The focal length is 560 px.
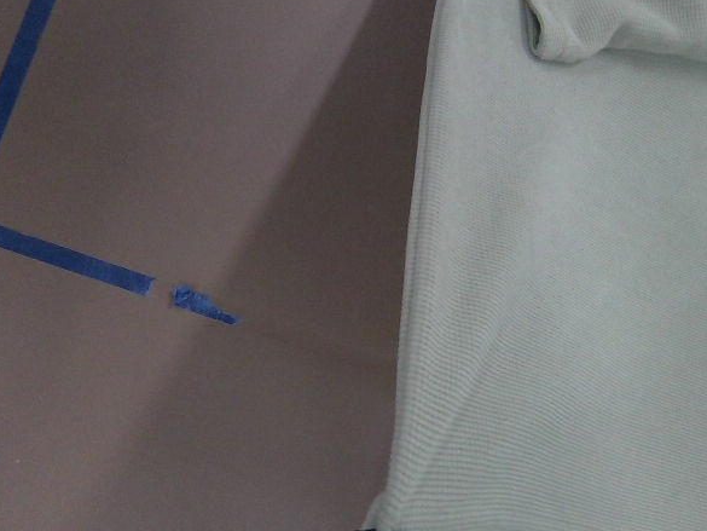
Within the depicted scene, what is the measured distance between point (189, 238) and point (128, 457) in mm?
117

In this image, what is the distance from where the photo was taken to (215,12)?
0.282m

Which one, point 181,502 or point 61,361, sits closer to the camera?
point 61,361

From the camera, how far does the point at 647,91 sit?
12.34 inches

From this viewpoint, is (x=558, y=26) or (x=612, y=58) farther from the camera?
(x=612, y=58)

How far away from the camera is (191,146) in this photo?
0.284m

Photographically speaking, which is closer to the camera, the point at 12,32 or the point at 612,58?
the point at 12,32

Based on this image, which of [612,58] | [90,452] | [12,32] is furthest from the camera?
[612,58]

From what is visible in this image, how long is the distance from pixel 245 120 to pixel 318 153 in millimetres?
41

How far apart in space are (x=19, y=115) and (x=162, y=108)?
65 millimetres

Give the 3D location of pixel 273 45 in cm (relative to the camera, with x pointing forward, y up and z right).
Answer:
(29.0, 11.4, -4.1)

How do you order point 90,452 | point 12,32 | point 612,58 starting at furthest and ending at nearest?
point 612,58
point 90,452
point 12,32

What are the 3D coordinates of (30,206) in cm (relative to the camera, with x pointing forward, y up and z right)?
(26.8, 2.9, -15.6)

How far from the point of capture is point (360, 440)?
319 millimetres

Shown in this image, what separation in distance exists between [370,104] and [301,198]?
6.3 cm

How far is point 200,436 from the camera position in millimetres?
296

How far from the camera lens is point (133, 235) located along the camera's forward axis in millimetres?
280

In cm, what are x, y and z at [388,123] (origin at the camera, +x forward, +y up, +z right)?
(30.5, 7.7, 1.9)

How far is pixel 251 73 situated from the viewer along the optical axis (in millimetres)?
288

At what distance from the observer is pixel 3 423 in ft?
0.895

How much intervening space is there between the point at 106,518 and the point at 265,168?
198mm

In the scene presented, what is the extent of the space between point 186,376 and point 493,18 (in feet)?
0.778

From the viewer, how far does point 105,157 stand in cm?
27.4
